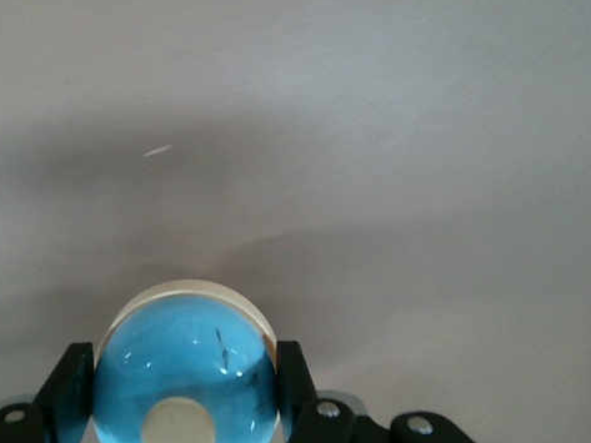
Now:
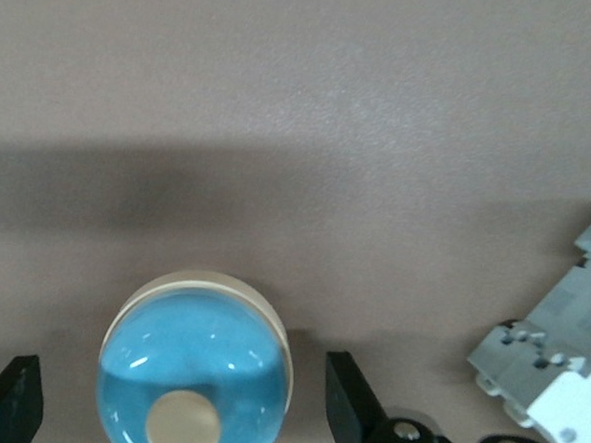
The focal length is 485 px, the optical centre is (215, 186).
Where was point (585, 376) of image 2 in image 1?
out of view
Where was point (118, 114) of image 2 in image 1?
[317, 338]
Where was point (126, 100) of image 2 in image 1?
[322, 327]
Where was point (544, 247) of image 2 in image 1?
out of view
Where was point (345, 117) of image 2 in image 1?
[492, 305]
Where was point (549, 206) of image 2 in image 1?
out of view
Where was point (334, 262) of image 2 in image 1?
[504, 409]
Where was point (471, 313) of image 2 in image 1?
out of view
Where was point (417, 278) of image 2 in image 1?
[572, 408]
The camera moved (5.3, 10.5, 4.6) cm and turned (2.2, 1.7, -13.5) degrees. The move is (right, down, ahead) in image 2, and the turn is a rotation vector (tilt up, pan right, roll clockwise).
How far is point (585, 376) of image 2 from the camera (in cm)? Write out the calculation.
Match in image 1: out of view, so can't triangulate
Depth ≈ 12.6 cm
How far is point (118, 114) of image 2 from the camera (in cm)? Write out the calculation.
Match in image 1: (317, 338)
Lens distortion: small
With the camera's turn undone = (317, 338) rotated by (-2.2, -1.7, 13.5) degrees = (263, 376)
Shift in y = 376 - 114 = 262 px
Pixels from centre = 376 - 186 = 190 px
Depth = (focal length × move down - pixels from centre × move ahead) / shift = (485 × 10.5 - 190 × 4.6) / 262 = (5092.5 - 874) / 262 = 4218.5 / 262 = 16.1 cm
